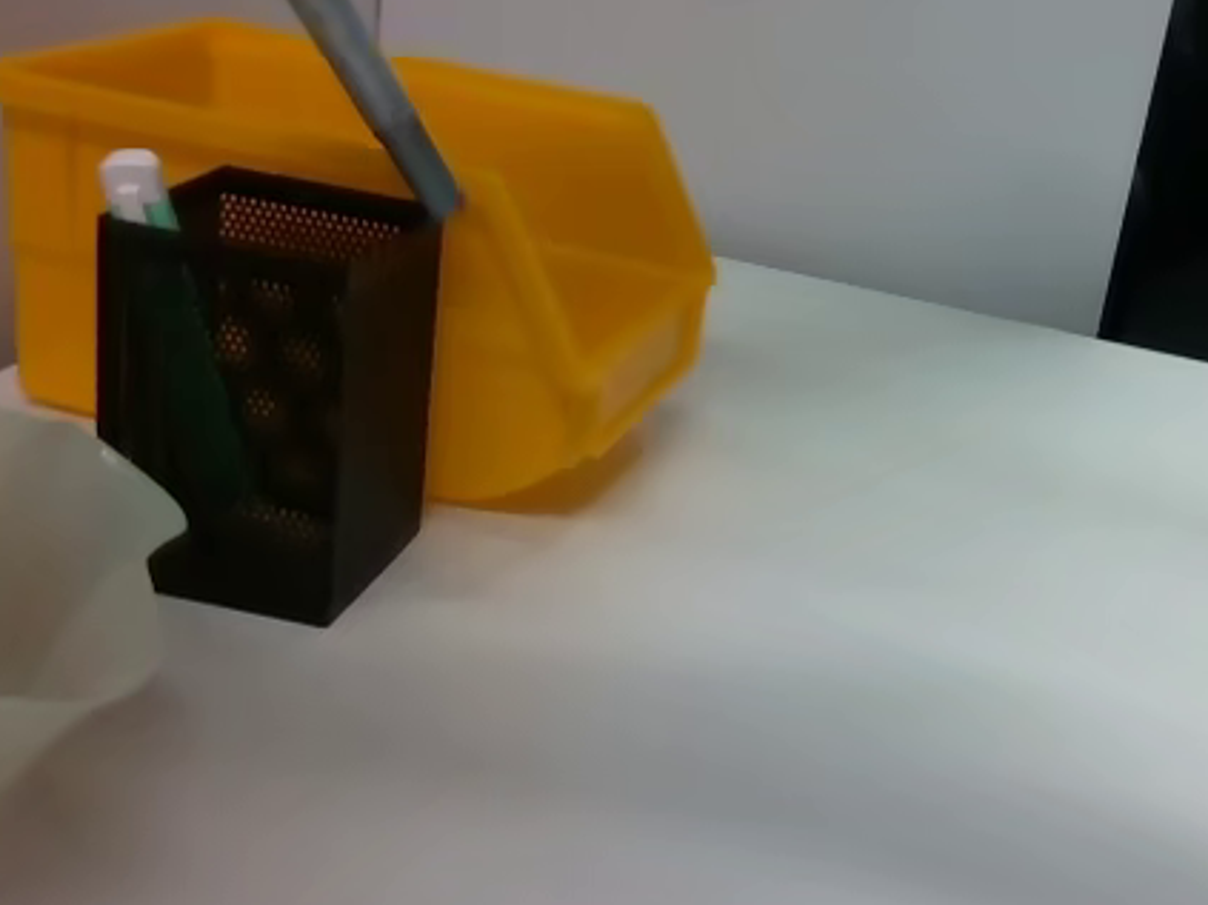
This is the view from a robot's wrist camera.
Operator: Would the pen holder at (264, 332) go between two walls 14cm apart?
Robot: yes
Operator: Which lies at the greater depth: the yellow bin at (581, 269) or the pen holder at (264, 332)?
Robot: the yellow bin
